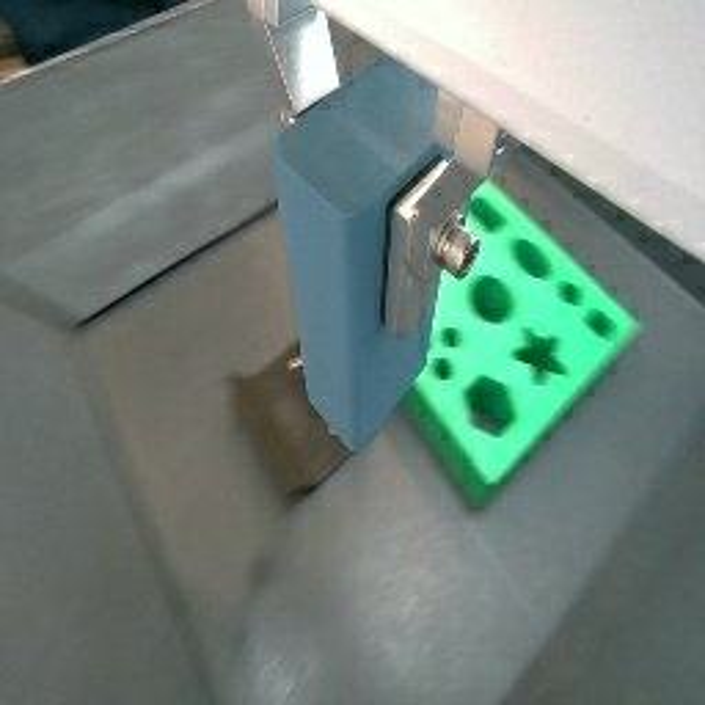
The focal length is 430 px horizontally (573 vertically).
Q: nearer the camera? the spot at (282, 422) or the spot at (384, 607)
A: spot at (384, 607)
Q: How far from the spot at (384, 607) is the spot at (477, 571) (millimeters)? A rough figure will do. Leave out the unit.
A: 91
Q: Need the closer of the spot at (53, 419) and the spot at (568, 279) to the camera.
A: spot at (53, 419)
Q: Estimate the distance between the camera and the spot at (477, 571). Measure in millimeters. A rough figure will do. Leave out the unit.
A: 395
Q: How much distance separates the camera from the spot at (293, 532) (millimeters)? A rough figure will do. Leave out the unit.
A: 410
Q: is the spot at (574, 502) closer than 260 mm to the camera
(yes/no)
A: no
